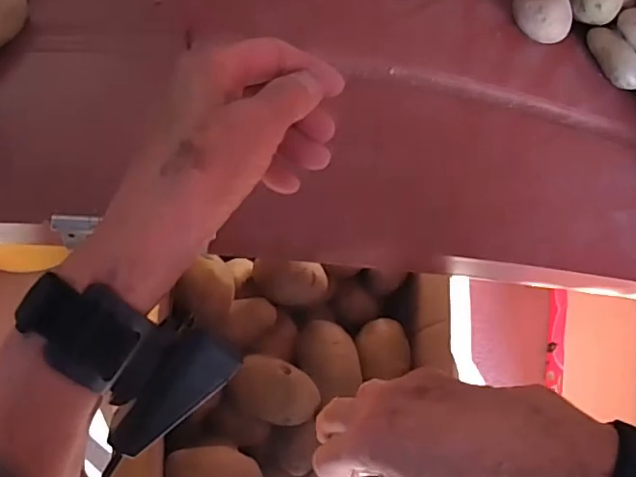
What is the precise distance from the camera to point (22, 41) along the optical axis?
39.5 cm

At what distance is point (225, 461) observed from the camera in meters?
0.46

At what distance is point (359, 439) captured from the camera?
0.29 m

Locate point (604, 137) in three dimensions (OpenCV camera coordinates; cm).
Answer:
(26.3, -10.2, 50.3)

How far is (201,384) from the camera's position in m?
0.24

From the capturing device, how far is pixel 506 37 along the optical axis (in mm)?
503

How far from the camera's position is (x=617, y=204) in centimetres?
47.1

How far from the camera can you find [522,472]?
253 mm

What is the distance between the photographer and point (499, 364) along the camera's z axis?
0.81 meters

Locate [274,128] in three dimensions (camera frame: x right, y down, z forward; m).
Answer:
(-0.018, -0.046, 0.243)

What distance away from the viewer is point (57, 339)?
200mm
